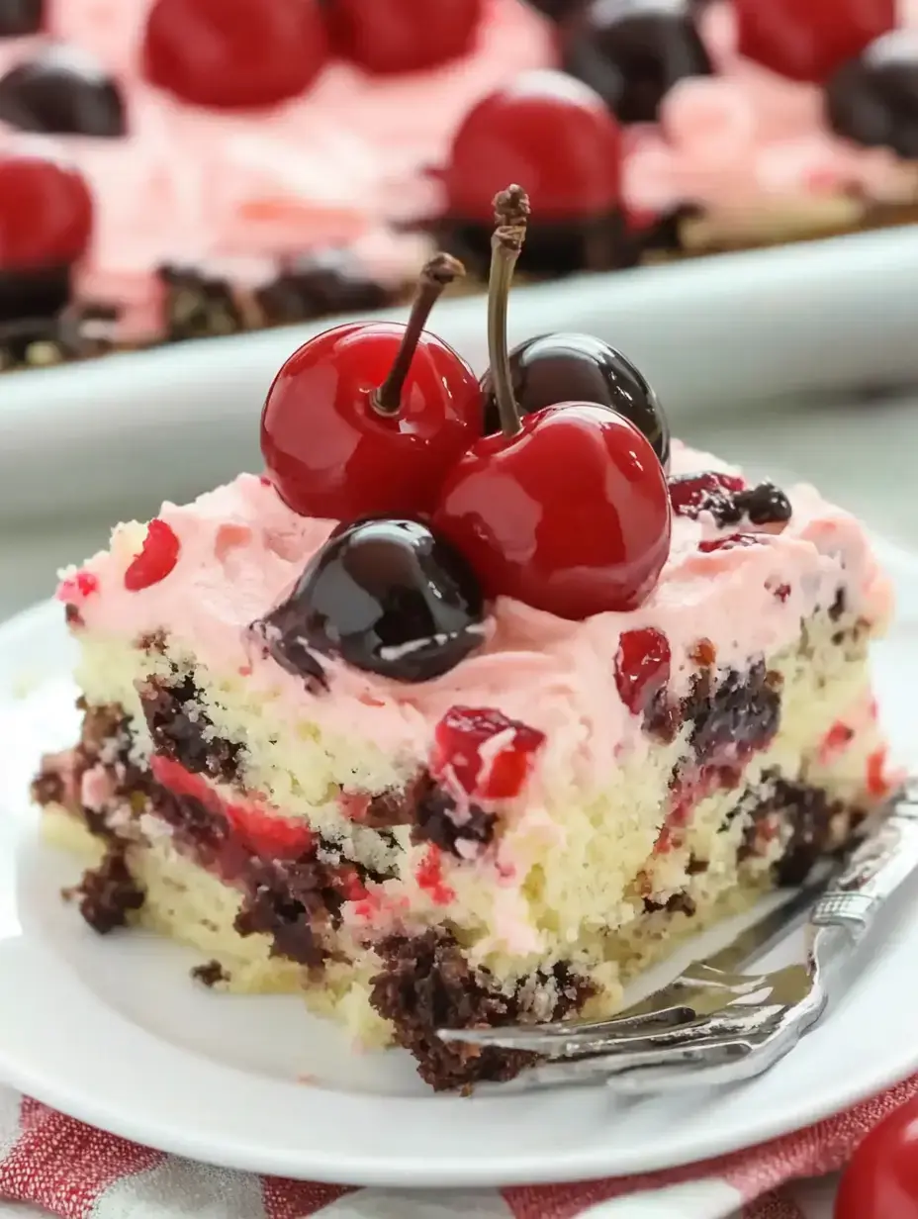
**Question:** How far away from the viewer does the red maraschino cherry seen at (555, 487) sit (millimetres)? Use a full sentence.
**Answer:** The camera is separated from the red maraschino cherry seen at (555, 487) by 268 mm.

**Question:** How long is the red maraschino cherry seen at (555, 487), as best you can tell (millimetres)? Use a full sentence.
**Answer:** The actual length of the red maraschino cherry seen at (555, 487) is close to 44 mm.

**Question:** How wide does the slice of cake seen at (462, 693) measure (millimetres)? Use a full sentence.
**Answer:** A grasp on the slice of cake seen at (462, 693) requires a jaw opening of about 81 mm.

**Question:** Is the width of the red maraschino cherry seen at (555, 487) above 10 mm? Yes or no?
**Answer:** yes

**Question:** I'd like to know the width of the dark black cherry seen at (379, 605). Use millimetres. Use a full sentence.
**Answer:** The estimated width of the dark black cherry seen at (379, 605) is 23 mm.

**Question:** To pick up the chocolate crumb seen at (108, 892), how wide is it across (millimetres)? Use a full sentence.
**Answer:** Width-wise, the chocolate crumb seen at (108, 892) comes in at 9 mm.

